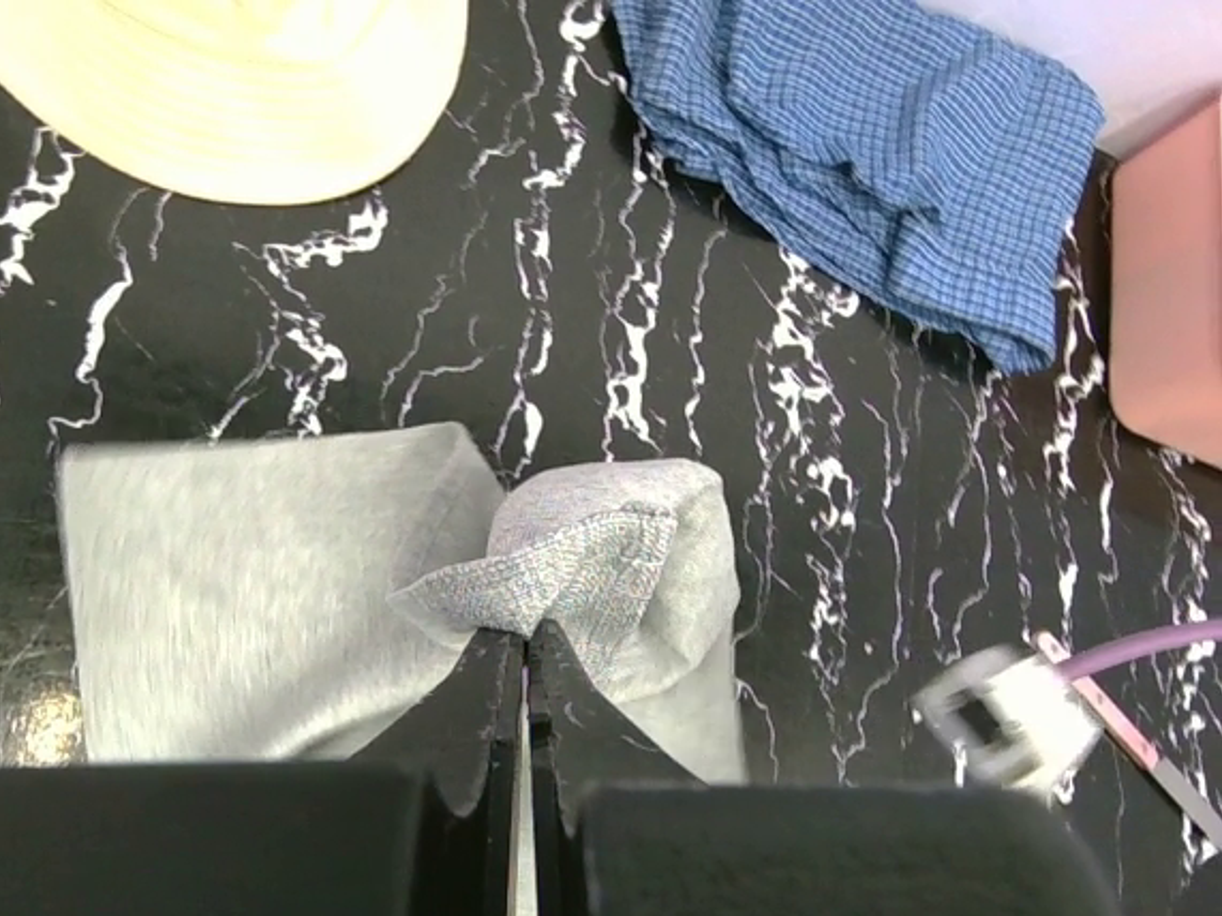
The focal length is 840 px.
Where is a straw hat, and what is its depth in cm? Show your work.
Location: (236, 101)
Opposite edges: (24, 102), (446, 102)
Size in pixels = 446 - 24 = 422 px
Real size ≈ 19.0 cm
Depth = focal length × real size / size in pixels = 840 × 19.0 / 422 = 37.8 cm
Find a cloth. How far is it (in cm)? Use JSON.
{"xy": [912, 150], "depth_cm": 48.6}
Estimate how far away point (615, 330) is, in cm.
44.4
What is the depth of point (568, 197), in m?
0.449
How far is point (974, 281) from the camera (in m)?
0.506
